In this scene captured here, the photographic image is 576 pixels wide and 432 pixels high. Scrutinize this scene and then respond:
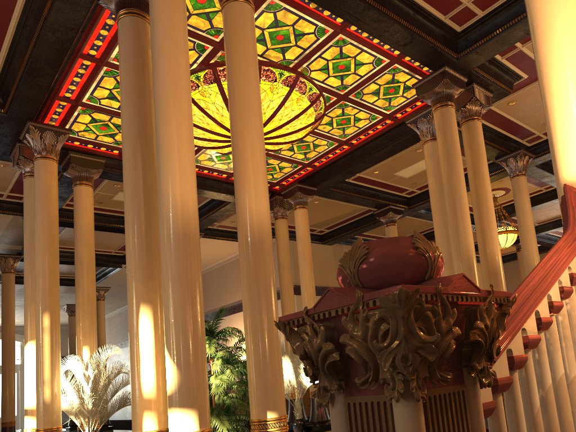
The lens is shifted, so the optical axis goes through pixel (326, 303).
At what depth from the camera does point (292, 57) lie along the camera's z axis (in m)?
7.59

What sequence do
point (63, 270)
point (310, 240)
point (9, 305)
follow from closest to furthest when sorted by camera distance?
point (310, 240) < point (9, 305) < point (63, 270)

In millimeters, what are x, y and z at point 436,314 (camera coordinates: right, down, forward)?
(251, 26, 1110)

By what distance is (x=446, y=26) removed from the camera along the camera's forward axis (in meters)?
7.27

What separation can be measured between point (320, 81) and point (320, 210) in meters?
6.57

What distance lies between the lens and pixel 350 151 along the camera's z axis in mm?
10919

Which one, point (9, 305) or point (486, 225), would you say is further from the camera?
point (9, 305)

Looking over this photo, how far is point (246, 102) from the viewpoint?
5.08 m

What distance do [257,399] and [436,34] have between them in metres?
5.97

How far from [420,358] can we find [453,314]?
5.3 inches

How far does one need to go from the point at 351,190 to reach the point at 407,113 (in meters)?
3.56

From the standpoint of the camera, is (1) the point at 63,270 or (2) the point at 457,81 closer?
(2) the point at 457,81

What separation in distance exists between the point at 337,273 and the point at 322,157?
10280 millimetres

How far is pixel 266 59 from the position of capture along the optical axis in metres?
7.58

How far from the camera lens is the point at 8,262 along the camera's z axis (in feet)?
48.6

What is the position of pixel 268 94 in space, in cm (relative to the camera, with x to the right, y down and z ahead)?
(-99, -338, 794)

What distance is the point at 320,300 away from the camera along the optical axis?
1.22 m

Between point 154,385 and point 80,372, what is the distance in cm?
409

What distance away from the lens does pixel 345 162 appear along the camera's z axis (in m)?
11.3

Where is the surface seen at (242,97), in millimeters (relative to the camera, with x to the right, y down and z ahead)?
(-908, -2139, 5089)

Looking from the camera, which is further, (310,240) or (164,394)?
(310,240)

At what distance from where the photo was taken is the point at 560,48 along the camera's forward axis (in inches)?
103

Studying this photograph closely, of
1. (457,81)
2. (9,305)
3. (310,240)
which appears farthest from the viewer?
(9,305)
